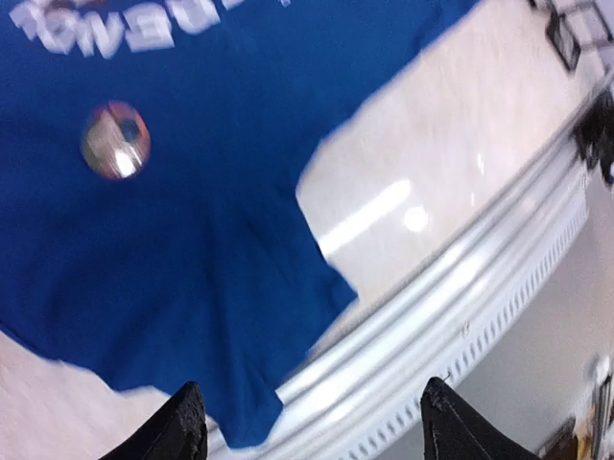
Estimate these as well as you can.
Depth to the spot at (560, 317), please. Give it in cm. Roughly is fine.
About 35 cm

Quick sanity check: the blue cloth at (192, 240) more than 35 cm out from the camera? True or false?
False

